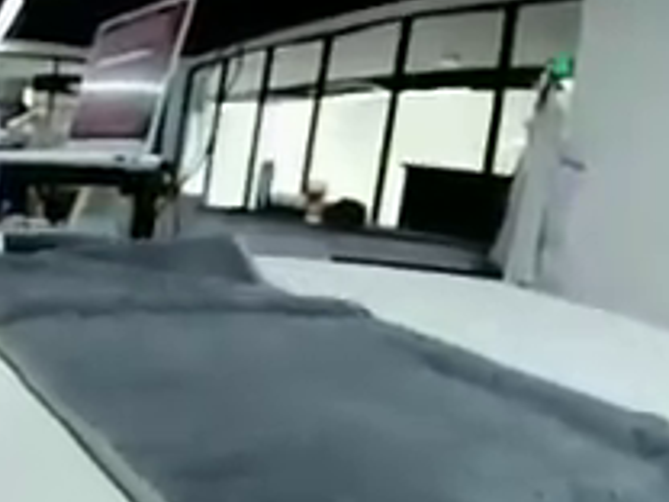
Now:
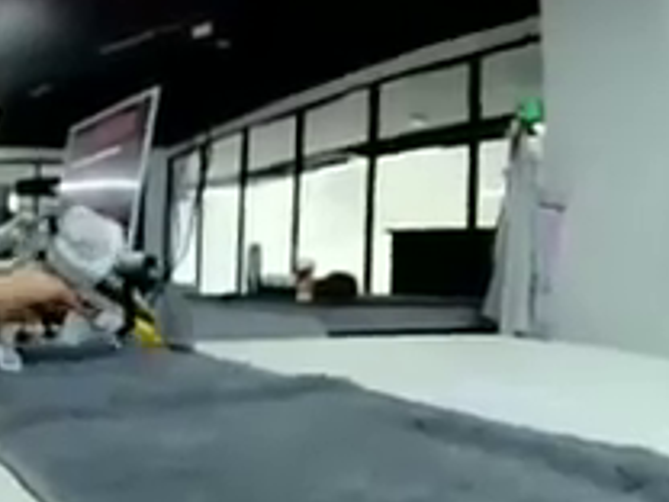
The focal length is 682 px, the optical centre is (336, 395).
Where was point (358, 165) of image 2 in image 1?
[380, 96]
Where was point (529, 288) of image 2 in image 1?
[538, 241]
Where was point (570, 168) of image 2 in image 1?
[596, 130]
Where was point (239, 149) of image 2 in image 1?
[262, 66]
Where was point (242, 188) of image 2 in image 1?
[261, 105]
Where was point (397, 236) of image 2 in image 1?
[411, 171]
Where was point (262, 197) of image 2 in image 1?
[279, 116]
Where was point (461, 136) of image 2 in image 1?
[488, 81]
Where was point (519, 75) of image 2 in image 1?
[555, 30]
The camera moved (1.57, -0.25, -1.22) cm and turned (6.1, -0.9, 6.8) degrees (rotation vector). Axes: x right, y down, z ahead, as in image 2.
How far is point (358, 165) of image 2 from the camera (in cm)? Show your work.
In image 1: (380, 96)
Lens distortion: too large to triangulate
Depth by eye ≈ 498.1 cm
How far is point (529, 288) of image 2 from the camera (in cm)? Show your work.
In image 1: (538, 241)
Lens distortion: too large to triangulate
Depth by eye ≈ 282.9 cm
